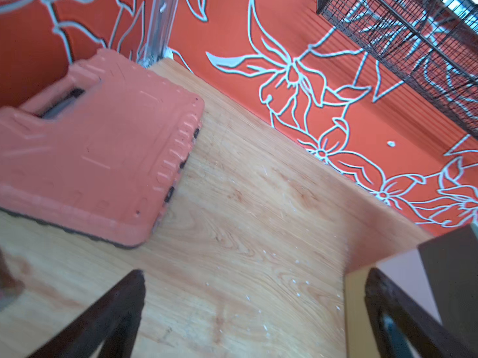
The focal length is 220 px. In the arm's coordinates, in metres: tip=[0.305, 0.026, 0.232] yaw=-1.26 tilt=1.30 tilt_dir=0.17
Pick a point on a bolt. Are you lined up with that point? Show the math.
Bolt: pixel (0, 288)
Where the gripper would land if lowered vertically: (155, 347)
Error right in the picture ≈ -0.148 m
Error up in the picture ≈ 0.031 m
Picture right, in the arm's axes = (cos(yaw), sin(yaw)) = (cos(-1.26), sin(-1.26)) = (0.306, -0.952)
Picture up, in the arm's axes = (-sin(yaw), cos(yaw)) = (0.952, 0.306)
Move = error right · picture right + error up · picture up = -0.148 · (0.306, -0.952) + 0.031 · (0.952, 0.306) = (-0.016, 0.150) m
New position = tip + move = (0.305, 0.026) + (-0.016, 0.150) = (0.289, 0.176) m
Distance to move = √((-0.016)² + 0.150²) = 0.151 m
Lined up (within 0.02 m)? 0.151 ≥ 0.02, so no
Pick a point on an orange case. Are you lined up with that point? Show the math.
Orange case: pixel (84, 171)
Where the gripper would land if lowered vertically: (155, 347)
Error right in the picture ≈ -0.129 m
Error up in the picture ≈ 0.130 m
Picture right, in the arm's axes = (cos(yaw), sin(yaw)) = (cos(-1.26), sin(-1.26)) = (0.306, -0.952)
Picture up, in the arm's axes = (-sin(yaw), cos(yaw)) = (0.952, 0.306)
Move = error right · picture right + error up · picture up = -0.129 · (0.306, -0.952) + 0.130 · (0.952, 0.306) = (0.084, 0.163) m
New position = tip + move = (0.305, 0.026) + (0.084, 0.163) = (0.389, 0.189) m
Distance to move = √(0.084² + 0.163²) = 0.183 m
Lined up (within 0.02 m)? 0.183 ≥ 0.02, so no
